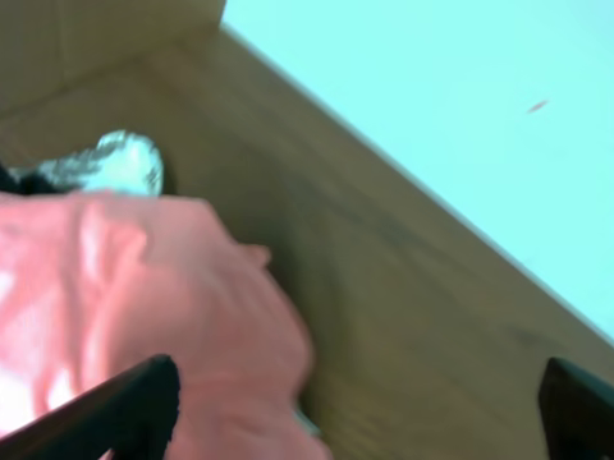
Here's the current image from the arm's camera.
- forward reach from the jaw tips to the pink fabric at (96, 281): 92 millimetres
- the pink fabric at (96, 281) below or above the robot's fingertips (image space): Above
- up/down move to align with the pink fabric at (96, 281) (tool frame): Down: 34 millimetres
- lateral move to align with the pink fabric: Left: 120 millimetres
